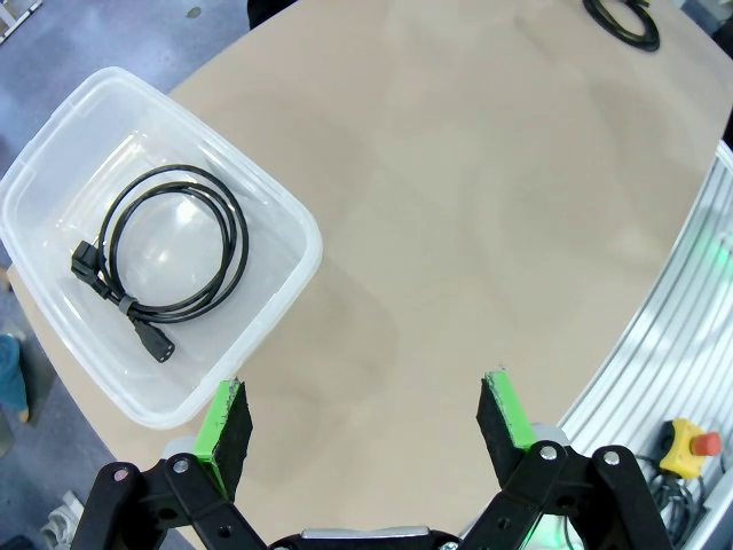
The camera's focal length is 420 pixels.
**Question:** how far between the table at (493, 207) and the point at (489, 49)
I need it in metres.
**Answer:** 0.234

**Question:** Which has the larger depth value, the point at (198, 221) or the point at (489, 49)?
**Answer:** point at (489, 49)

**Question:** What's the camera depth reading for the table at (493, 207) (metres)?
**Answer:** 0.426

**Question:** closest to cam between the point at (612, 76) and the point at (530, 398)?
**Answer:** point at (530, 398)

**Question:** depth of the point at (151, 187)
I need it in metres.
**Answer:** 0.415

**Question:** Where along the depth axis is the point at (505, 65), counting from the camera (metres)?
**Answer:** 0.469

**Question:** Work out how far the point at (612, 76) is from the point at (530, 398). I need it in metres.
**Answer:** 0.464

**Question:** For this image, is the point at (384, 316) less than 0.54 metres away from the camera?
**Answer:** yes

